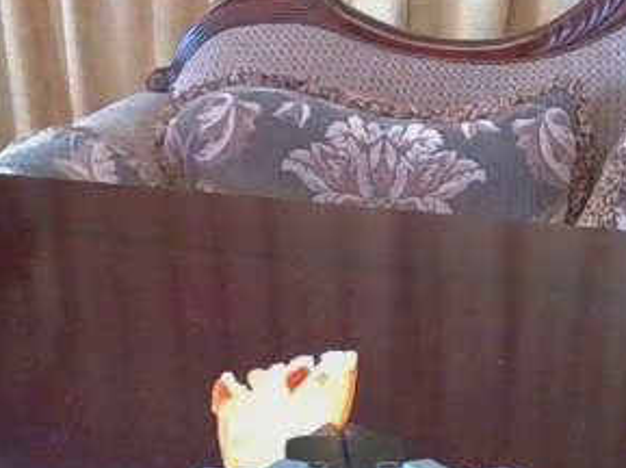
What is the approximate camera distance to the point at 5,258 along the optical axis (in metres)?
0.377

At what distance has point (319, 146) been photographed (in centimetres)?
138.5

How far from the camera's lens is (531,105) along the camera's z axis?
1368mm

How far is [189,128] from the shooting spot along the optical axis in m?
1.431

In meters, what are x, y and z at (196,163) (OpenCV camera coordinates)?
(-0.194, -0.117, 1.414)

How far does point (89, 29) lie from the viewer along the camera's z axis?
2.310 m

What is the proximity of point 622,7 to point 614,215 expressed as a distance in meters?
0.430

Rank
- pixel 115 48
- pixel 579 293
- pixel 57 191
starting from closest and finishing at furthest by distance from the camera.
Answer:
pixel 579 293 → pixel 57 191 → pixel 115 48

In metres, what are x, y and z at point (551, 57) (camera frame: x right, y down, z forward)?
(0.416, -0.308, 1.493)

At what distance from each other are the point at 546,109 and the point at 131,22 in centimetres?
135.2

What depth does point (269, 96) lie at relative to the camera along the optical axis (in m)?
1.420

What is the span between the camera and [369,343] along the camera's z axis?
11.88 inches

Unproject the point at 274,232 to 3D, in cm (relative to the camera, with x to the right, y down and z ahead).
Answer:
(-1.8, 0.0, 40.2)

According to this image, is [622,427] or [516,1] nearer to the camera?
[622,427]

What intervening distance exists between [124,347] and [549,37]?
1.349 m

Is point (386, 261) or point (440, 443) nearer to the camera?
point (440, 443)

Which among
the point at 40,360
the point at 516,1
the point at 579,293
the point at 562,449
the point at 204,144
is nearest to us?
the point at 562,449

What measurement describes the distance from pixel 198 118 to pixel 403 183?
36.2cm

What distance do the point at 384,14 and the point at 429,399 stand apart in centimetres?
187.7

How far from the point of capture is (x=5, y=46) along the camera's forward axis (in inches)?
93.68

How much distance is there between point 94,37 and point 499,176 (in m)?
1.401

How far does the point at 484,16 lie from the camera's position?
6.675 feet

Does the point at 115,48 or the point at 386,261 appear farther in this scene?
the point at 115,48
